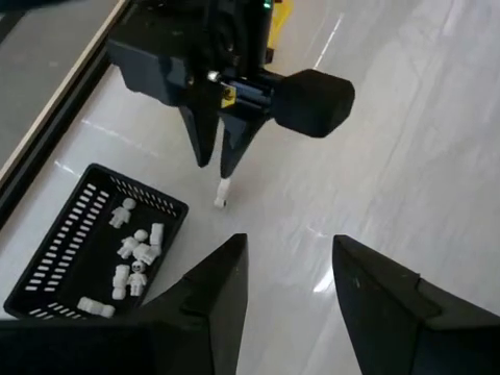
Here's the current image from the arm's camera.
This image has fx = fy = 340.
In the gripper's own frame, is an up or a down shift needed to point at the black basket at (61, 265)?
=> down
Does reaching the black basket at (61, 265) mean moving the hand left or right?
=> left
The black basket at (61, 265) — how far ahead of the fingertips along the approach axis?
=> 7.9 inches
